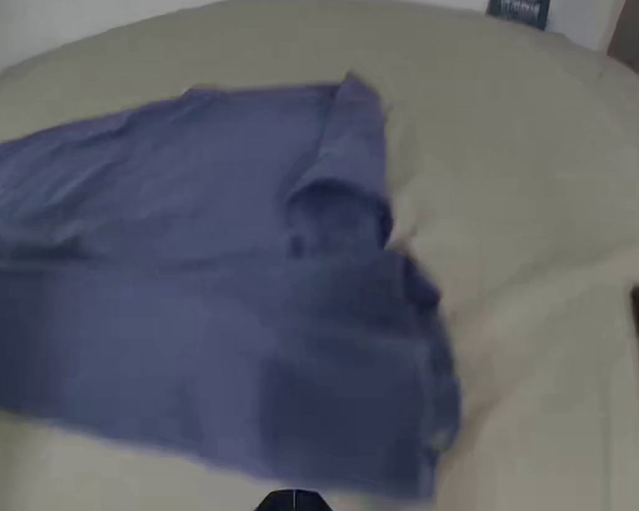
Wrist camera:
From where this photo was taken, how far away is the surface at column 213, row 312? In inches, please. 8.3 inches
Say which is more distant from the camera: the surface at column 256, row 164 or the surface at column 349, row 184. the surface at column 256, row 164
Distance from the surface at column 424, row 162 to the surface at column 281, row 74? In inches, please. 8.9 inches
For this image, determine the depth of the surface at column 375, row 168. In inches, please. 10.7 inches
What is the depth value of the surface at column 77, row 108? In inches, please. 16.9 inches
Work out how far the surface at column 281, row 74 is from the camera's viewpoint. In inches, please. 16.3 inches
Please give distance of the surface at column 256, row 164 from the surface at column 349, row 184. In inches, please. 3.9 inches
